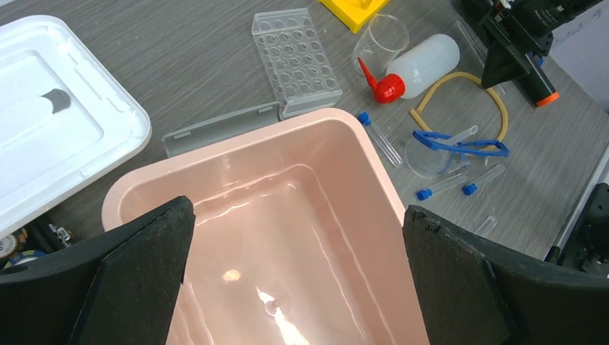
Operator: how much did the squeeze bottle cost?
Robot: can't tell from the photo
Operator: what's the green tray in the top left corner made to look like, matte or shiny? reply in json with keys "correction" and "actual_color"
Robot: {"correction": "the tray in the top left isn't green", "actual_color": "white"}
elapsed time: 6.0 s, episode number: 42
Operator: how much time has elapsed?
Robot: 6.0 s
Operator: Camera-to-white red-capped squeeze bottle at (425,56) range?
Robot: 479 mm
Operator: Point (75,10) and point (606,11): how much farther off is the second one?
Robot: 170 mm
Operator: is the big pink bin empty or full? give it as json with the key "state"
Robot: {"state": "empty"}
